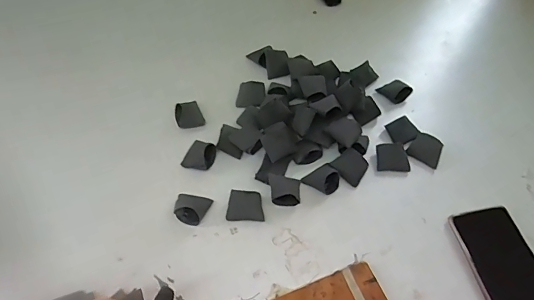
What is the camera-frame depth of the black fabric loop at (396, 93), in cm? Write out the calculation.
Edge pixels: (375, 89), (412, 91)
True span across the line of sight ≈ 5.5 cm
Span in pixels = sqrt((412 - 375)^2 + (91 - 89)^2) = 37 px
Focal length ≈ 380 px
Depth = focal length * true span / span in pixels = 380 * 5.5 / 37 = 56.5 cm
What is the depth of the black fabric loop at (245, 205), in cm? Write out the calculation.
Edge pixels: (225, 216), (264, 216)
True span across the line of sight ≈ 4.5 cm
Span in pixels = 264 - 225 = 39 px
Depth = focal length * true span / span in pixels = 380 * 4.5 / 39 = 43.8 cm
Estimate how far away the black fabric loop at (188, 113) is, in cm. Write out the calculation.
Edge pixels: (175, 119), (204, 119)
True span across the line of sight ≈ 4.0 cm
Span in pixels = 204 - 175 = 29 px
Depth = focal length * true span / span in pixels = 380 * 4.0 / 29 = 52.4 cm
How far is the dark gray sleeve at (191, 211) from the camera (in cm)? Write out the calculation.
Edge pixels: (174, 203), (205, 214)
True span across the line of sight ≈ 3.8 cm
Span in pixels = sqrt((205 - 174)^2 + (214 - 203)^2) = 33 px
Depth = focal length * true span / span in pixels = 380 * 3.8 / 33 = 43.8 cm
